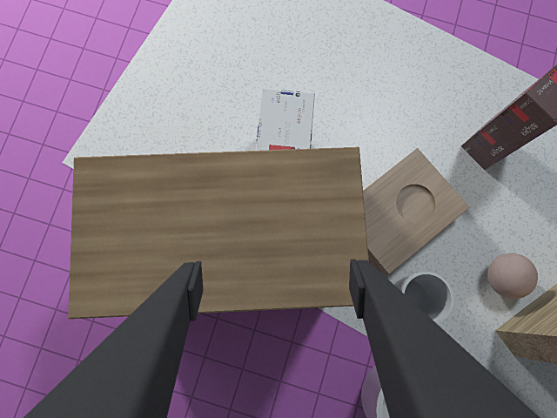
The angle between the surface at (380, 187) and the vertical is 90°.
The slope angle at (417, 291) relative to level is 0°.
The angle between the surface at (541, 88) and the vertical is 90°.
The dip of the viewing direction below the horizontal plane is 79°.
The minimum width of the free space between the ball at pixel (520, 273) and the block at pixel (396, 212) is 5.3cm.
